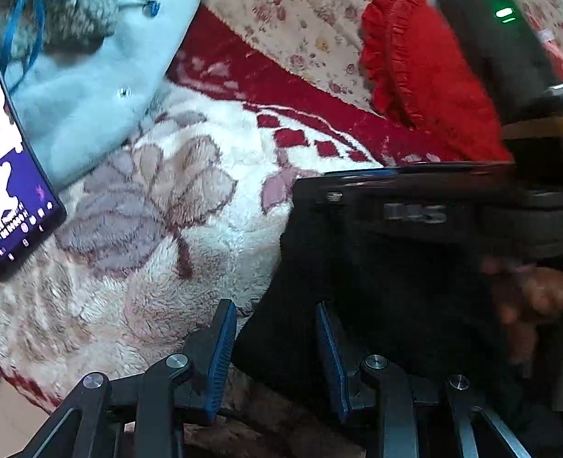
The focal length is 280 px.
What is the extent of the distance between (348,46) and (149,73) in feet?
1.091

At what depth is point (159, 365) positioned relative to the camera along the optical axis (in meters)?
0.071

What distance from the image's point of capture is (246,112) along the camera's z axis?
244 mm

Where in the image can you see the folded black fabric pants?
(394, 290)

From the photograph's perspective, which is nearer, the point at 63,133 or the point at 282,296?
the point at 282,296

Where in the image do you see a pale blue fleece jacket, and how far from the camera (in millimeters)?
(95,88), 174 millimeters

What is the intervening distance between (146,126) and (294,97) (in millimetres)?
159

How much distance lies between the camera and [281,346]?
12.1 cm

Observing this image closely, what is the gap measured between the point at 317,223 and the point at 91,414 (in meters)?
0.138

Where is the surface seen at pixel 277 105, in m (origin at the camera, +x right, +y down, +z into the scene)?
(-0.003, -0.124, 0.267)

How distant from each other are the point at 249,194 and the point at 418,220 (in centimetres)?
12.1

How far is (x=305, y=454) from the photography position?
11.2cm

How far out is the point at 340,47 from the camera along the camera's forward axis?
1.292 feet

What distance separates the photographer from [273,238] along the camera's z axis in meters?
0.166

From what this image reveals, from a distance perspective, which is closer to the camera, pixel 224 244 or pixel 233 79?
pixel 224 244

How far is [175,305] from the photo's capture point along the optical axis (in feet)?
0.435

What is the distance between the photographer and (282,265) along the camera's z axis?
0.146 m

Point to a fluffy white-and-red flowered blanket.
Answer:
(168, 235)

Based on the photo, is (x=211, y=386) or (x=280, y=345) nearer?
(x=211, y=386)

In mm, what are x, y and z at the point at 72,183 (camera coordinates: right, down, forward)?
(-152, -35, 165)
